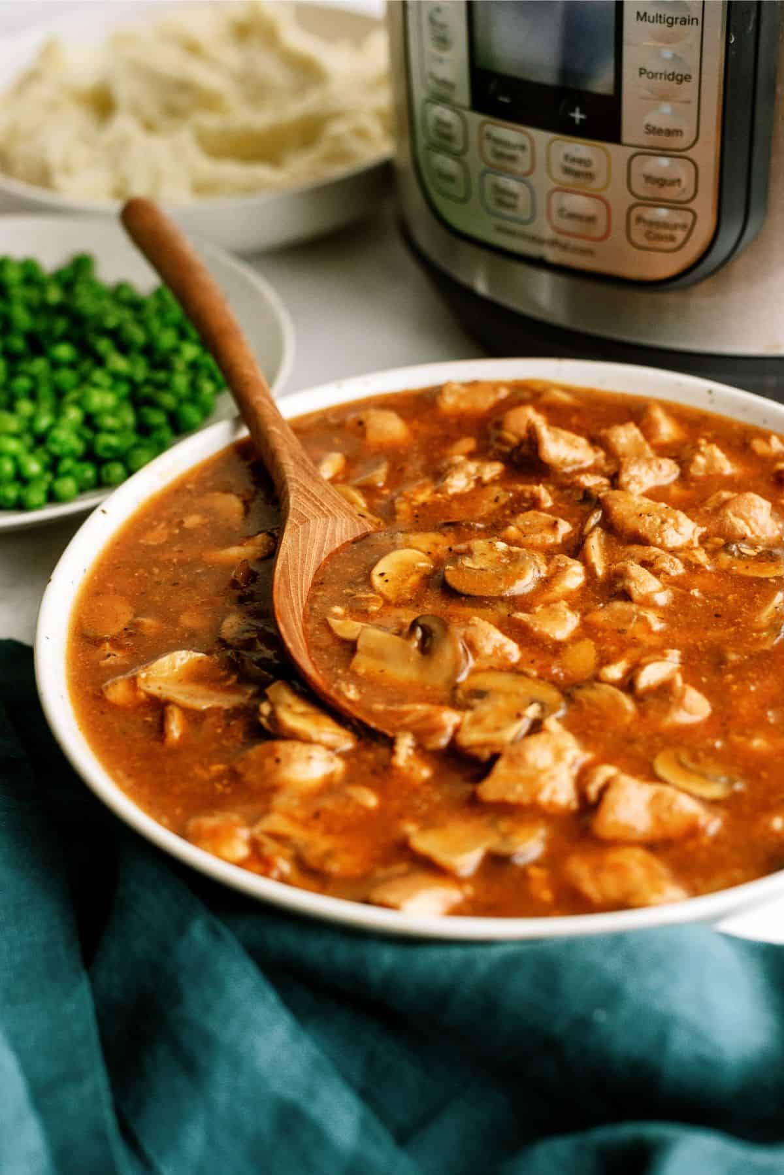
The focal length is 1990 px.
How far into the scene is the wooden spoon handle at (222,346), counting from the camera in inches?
I'd estimate 27.4 inches.
